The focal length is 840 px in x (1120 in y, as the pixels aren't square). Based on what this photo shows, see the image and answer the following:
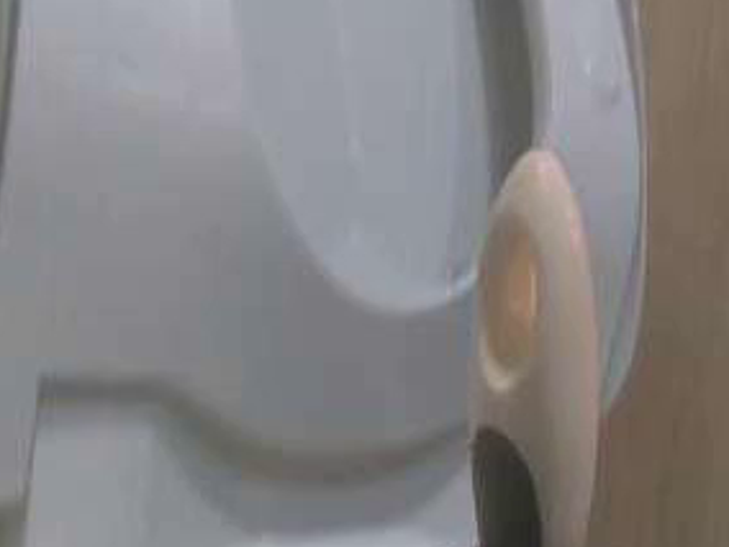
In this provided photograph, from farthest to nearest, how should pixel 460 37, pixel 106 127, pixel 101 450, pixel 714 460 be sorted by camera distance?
pixel 714 460 → pixel 460 37 → pixel 101 450 → pixel 106 127

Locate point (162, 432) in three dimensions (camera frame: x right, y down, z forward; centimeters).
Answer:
(-9.1, 5.6, 40.5)

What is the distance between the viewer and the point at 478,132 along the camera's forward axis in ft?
1.710

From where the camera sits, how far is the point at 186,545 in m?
0.423

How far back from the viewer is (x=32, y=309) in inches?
13.97

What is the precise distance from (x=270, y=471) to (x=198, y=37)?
0.174 metres

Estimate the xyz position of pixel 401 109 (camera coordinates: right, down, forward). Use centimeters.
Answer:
(2.4, -7.4, 51.2)

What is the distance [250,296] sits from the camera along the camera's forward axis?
39.9 centimetres

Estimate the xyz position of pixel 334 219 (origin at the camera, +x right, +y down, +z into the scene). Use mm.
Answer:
(-15, -23, 488)

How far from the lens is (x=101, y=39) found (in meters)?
0.351

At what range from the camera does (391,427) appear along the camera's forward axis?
47.0 cm

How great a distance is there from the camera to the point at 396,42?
0.513 m

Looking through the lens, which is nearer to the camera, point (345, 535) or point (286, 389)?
point (286, 389)

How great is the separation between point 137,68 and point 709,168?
2.070 feet

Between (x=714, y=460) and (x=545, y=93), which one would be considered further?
(x=714, y=460)

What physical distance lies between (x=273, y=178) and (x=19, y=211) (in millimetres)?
102

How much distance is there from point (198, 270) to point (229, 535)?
0.386 feet

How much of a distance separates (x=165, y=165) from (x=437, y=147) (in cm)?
19.9

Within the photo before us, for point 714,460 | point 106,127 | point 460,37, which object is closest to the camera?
point 106,127

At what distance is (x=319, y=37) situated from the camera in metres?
0.488

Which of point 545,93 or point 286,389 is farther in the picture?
point 545,93

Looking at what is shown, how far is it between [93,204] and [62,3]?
0.058 meters

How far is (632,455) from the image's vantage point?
0.858 metres
